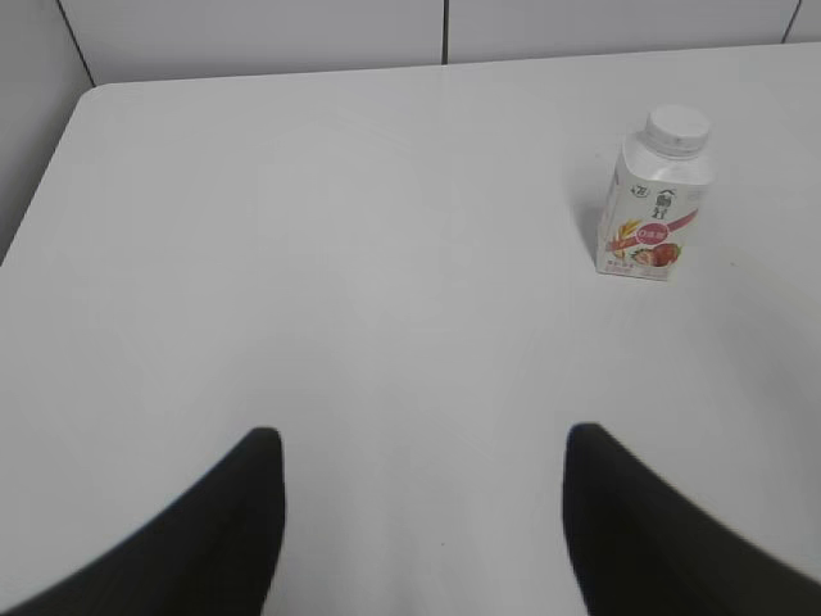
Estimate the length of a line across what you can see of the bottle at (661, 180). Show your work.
Real span ~ 10.9 cm
Opposite edges: (634, 276), (683, 106)
Span in pixels = sqrt((683 - 634)**2 + (276 - 106)**2) = 177 px
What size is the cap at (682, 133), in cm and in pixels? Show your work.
Real span ~ 3.4 cm
Opposite edges: (647, 121), (705, 141)
Span in pixels = sqrt((705 - 647)**2 + (141 - 121)**2) = 61 px
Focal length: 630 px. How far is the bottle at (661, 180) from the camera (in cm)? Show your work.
Distance from the camera = focal length * real span / span in pixels = 630 * 10.9 / 177 = 38.8 cm
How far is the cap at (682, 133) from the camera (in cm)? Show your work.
Distance from the camera = focal length * real span / span in pixels = 630 * 3.4 / 61 = 35.1 cm
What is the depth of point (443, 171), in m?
0.498
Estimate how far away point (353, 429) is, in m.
0.349
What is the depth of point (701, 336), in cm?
38.5
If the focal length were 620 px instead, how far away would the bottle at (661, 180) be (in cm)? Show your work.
Distance from the camera = focal length * real span / span in pixels = 620 * 10.9 / 177 = 38.2 cm
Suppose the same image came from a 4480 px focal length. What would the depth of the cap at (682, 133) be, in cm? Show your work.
Distance from the camera = focal length * real span / span in pixels = 4480 * 3.4 / 61 = 249.7 cm
